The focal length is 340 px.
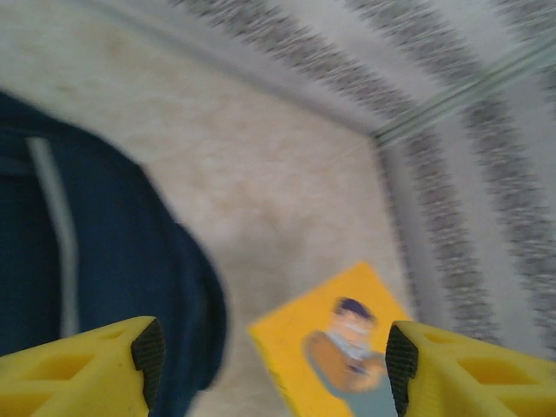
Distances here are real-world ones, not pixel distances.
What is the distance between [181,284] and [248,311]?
14.3 cm

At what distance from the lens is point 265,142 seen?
0.527m

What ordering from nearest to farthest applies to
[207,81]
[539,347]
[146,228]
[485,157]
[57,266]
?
[57,266]
[146,228]
[207,81]
[539,347]
[485,157]

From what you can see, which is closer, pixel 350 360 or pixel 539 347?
pixel 350 360

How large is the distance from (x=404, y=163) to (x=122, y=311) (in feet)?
2.305

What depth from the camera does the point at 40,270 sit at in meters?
0.221

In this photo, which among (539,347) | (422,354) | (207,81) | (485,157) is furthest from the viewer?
(485,157)

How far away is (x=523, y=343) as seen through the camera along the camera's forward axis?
1.882ft

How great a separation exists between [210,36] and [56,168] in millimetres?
346

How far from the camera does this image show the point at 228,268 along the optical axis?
1.338 ft

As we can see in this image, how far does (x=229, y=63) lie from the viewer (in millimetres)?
535

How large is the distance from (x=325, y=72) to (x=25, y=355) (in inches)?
24.37

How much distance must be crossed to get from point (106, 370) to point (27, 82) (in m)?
0.366

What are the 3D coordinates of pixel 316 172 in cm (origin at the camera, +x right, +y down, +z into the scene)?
(7.6, -6.7, 59.0)

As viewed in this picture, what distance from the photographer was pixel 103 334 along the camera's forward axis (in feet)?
0.261

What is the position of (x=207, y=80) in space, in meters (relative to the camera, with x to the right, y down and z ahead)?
(-0.093, -0.188, 0.489)

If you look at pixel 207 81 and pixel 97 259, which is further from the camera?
pixel 207 81

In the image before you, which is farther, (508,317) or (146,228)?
(508,317)

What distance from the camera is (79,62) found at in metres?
0.368

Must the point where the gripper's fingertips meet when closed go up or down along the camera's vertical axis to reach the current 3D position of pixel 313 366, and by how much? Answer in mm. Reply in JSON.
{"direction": "down", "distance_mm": 92}

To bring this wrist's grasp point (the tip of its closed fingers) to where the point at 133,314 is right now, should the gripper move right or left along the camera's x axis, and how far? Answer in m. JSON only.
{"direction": "left", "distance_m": 0.100}

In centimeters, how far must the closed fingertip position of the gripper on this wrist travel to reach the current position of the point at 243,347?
31.8

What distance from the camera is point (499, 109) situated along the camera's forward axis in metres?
0.648

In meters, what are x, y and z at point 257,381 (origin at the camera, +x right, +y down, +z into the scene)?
(-0.017, 0.192, 0.383)

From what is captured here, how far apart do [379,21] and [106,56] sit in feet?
1.288

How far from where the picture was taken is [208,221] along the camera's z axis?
0.411 m

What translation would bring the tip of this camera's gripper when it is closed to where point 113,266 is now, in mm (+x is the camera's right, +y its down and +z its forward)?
(-115, 5, 150)
